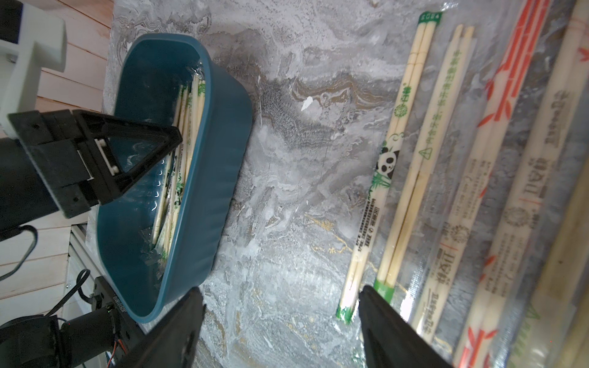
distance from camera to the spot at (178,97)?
25.9 centimeters
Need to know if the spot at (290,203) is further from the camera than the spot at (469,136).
yes
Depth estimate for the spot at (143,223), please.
28.1 centimeters
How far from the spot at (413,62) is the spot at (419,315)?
14.9 centimeters
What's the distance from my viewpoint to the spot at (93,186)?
13.9 centimeters
